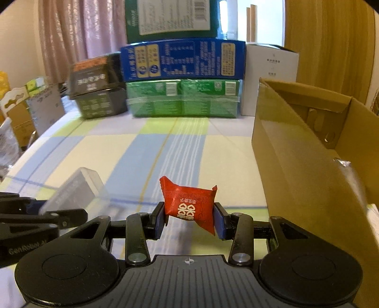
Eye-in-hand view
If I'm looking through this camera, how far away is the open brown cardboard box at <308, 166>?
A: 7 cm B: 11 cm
B
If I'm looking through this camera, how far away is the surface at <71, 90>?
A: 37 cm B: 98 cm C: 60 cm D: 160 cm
A
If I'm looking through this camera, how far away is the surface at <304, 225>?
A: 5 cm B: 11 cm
B
